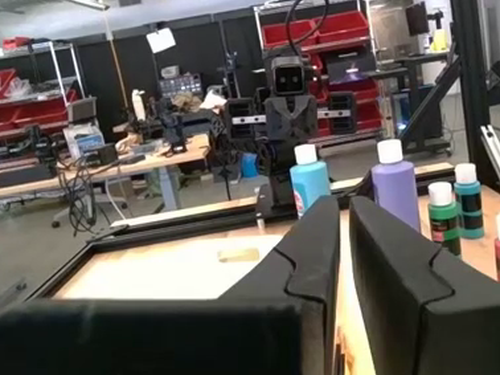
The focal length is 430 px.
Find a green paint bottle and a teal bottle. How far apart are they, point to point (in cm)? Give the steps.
Green paint bottle: at (441, 198), depth ≈ 51.8 cm
Teal bottle: at (467, 186), depth ≈ 57.6 cm
Offset in the image plane ≈ 5.5 cm
Depth offset = 57.6 − 51.8 = 5.8 cm
Total distance = √(offset in the image plane² + depth offset²) = √(5.5² + 5.8²) = 8.0 cm
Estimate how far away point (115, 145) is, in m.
2.383
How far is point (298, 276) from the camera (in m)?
0.066
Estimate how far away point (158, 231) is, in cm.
79.5
